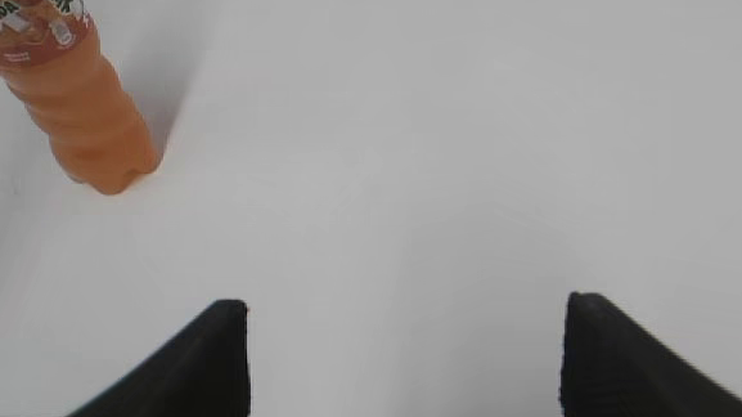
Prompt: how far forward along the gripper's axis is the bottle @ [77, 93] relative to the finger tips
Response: 27.2 centimeters

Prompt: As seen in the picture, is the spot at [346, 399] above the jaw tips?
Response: no

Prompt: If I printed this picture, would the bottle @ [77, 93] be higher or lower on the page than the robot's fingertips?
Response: higher

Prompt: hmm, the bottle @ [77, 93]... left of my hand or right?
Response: left

